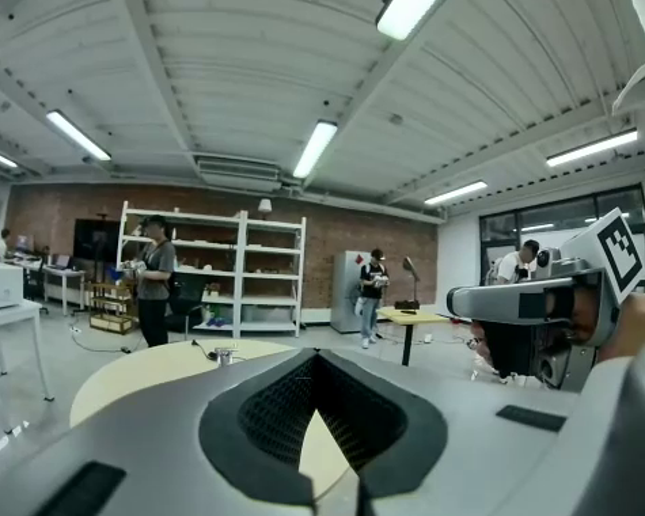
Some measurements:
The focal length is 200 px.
Question: Compute the depth of the table near (x=148, y=375) in camera coordinates. Use a full sentence.
Answer: The table near (x=148, y=375) sits 0.57 m from the camera.

Question: How far is point (x=370, y=75) from me, looking through this camera? Use a full sentence.
Answer: The estimated depth of point (x=370, y=75) from the camera is 1.38 m.

Question: Estimate how far from the lens point (x=420, y=257) is. Use a full sentence.
Answer: Looking through the camera, point (x=420, y=257) is about 4.98 m away.

Question: How far does the camera sit from point (x=420, y=147)? Use a full sentence.
Answer: Seen from the camera, point (x=420, y=147) lies at a depth of 2.45 m.

Question: distance from point (x=473, y=372) to the table near (x=148, y=375)? Use a full sentence.
Answer: The vector from point (x=473, y=372) to the table near (x=148, y=375) has a length of 3.10 m.

Question: Is point (x=300, y=284) nearer to the camera than point (x=473, y=372), or the other way round? Use a full sentence.
Answer: Between point (x=473, y=372) and point (x=300, y=284), the lens is nearest to point (x=473, y=372).

Question: What depth does the camera see point (x=182, y=143) at? Use a full sentence.
Answer: From the lens, point (x=182, y=143) is about 2.09 m away.

